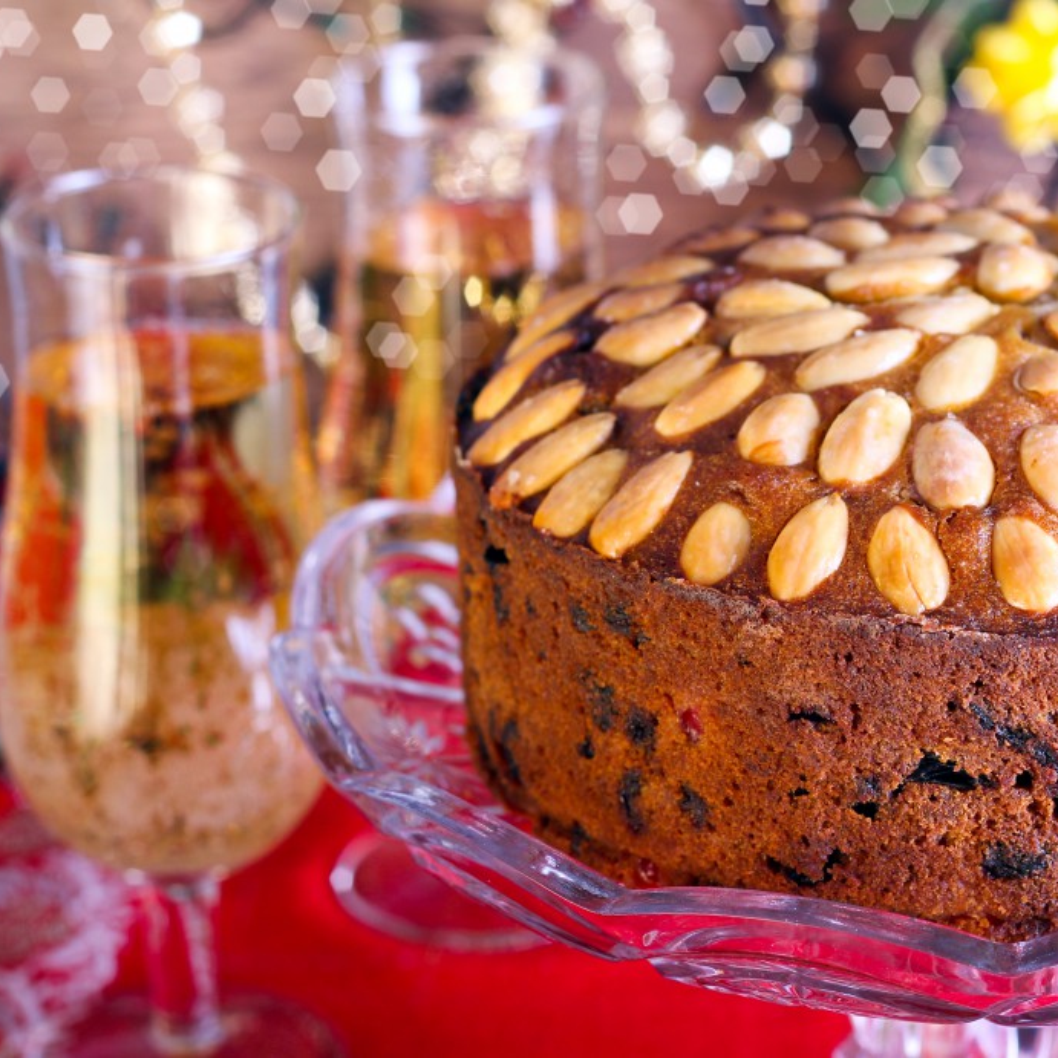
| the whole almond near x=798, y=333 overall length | 2.3 cm |
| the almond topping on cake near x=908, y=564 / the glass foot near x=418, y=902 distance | 23.1 cm |
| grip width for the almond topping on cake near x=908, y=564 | 1.1 cm |
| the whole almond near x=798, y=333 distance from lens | 44.5 cm |
